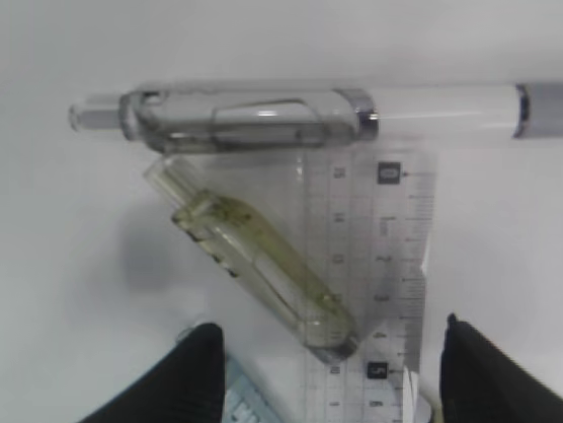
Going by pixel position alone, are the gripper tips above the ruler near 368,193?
no
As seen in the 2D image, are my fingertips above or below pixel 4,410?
above
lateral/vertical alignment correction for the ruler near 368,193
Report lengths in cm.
right: 0.8 centimeters, up: 3.8 centimeters
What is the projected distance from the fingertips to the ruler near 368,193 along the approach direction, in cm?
1.1 centimeters
